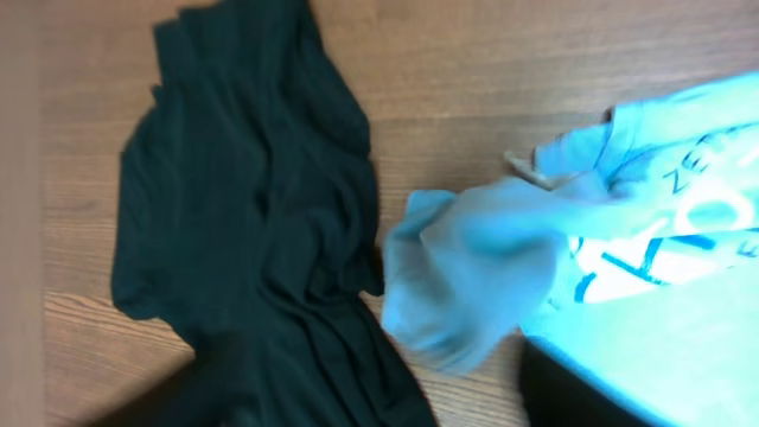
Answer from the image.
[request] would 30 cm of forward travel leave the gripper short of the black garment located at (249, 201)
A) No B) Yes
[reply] A) No
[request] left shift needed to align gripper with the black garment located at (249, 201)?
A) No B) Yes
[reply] B) Yes
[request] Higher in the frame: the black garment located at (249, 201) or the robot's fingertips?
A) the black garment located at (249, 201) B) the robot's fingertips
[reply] A) the black garment located at (249, 201)
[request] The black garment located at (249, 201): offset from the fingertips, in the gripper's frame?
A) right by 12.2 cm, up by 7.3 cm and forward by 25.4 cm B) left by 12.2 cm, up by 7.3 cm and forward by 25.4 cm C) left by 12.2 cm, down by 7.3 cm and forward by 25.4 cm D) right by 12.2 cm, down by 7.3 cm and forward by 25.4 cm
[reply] C) left by 12.2 cm, down by 7.3 cm and forward by 25.4 cm
